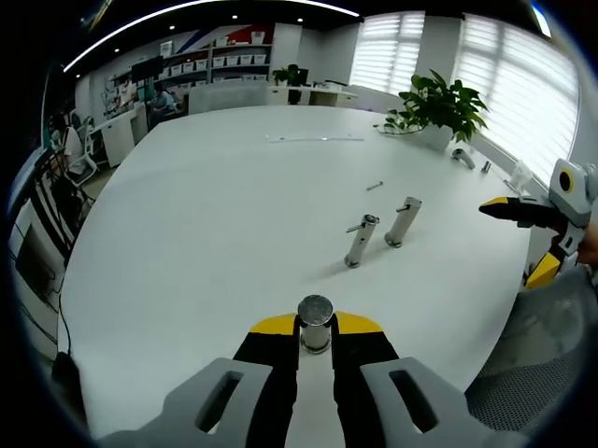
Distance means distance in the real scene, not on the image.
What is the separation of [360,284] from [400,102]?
3.272 metres

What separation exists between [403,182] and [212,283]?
382mm

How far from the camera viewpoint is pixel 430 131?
63.3 centimetres

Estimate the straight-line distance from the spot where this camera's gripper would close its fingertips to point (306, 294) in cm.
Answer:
6.2

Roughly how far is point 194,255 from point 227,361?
6.42 inches

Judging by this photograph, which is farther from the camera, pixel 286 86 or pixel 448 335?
pixel 286 86

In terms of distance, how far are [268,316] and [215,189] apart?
215 mm

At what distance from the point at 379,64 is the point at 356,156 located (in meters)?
3.547

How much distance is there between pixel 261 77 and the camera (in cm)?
367.6

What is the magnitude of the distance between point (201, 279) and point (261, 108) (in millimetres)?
887

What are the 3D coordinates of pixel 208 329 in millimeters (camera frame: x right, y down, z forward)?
(-88, 87, 137)

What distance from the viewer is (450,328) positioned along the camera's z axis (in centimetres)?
15.4

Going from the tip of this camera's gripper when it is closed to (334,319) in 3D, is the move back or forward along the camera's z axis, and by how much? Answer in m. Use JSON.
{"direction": "back", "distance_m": 0.018}

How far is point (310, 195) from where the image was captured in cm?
29.2

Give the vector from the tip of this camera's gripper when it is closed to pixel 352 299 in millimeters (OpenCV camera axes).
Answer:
(36, 10, 62)

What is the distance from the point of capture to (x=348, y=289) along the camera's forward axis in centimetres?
18.5

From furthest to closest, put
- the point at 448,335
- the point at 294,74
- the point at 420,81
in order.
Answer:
the point at 294,74
the point at 420,81
the point at 448,335

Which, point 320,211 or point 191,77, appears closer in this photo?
point 320,211

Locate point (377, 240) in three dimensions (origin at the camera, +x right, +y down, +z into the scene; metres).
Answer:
(0.084, 0.016, 0.240)

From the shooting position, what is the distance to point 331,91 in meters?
2.612

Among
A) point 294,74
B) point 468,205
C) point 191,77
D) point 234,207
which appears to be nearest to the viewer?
point 234,207

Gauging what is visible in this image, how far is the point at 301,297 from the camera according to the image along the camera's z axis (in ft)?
0.570

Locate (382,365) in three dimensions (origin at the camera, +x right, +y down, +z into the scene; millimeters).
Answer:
(27, 51, 57)

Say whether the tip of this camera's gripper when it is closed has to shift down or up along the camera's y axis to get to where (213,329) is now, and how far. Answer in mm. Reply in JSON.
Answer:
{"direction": "down", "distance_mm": 28}

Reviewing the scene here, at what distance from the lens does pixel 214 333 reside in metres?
0.135

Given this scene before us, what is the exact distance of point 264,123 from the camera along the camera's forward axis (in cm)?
57.5

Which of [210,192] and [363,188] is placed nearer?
[210,192]
